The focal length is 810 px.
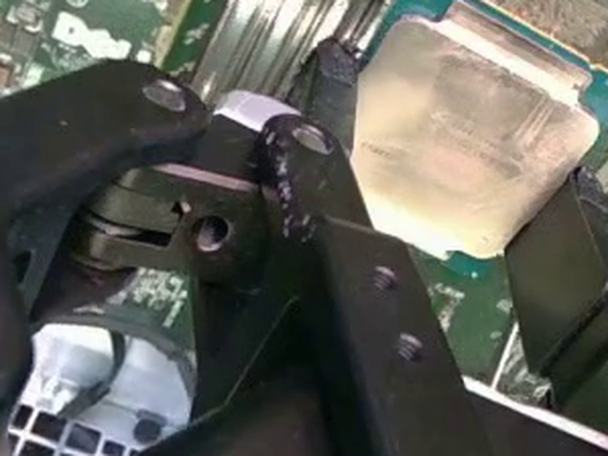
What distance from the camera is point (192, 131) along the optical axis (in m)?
0.105

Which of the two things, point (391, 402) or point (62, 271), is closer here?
point (391, 402)

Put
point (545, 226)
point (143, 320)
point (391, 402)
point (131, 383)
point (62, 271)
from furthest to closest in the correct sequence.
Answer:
point (131, 383) > point (143, 320) > point (545, 226) > point (62, 271) > point (391, 402)

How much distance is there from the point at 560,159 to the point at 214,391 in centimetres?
7.7

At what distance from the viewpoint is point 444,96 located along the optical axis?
0.136 metres

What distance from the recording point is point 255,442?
0.229ft

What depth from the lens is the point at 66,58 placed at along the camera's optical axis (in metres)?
0.217

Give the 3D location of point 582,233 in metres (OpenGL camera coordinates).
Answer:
(0.047, -0.001, -0.133)

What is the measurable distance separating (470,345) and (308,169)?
6.83 inches

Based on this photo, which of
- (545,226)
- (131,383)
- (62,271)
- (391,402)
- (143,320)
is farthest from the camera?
(131,383)

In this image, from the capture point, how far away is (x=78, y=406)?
30.9cm

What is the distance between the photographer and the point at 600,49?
0.640ft

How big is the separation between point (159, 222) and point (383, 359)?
0.041 m

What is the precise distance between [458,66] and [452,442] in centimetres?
7.9

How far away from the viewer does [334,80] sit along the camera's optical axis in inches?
5.31

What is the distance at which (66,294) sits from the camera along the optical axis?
0.099 m

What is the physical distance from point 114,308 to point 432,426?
210 mm

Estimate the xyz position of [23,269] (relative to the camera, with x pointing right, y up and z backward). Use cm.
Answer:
(-2.9, -0.4, -8.8)

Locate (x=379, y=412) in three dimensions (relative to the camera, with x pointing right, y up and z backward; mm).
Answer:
(7, -16, -69)

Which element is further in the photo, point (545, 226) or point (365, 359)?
point (545, 226)

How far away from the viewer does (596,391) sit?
4.27 inches

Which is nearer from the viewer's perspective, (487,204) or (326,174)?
(326,174)
